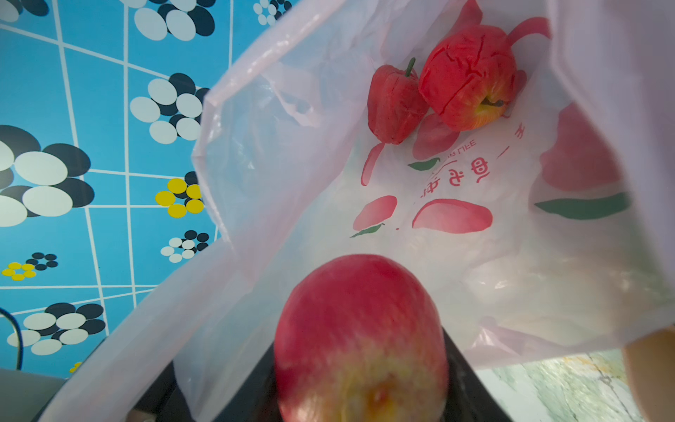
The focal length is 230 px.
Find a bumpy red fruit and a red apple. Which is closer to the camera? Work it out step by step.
Bumpy red fruit: pixel (467, 78), depth ≈ 17.0 cm
Red apple: pixel (362, 364), depth ≈ 6.2 cm
Compare the depths: 6.2 < 17.0
Closer: red apple
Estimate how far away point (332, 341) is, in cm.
6.4
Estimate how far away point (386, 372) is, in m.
0.063
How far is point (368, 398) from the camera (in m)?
0.061
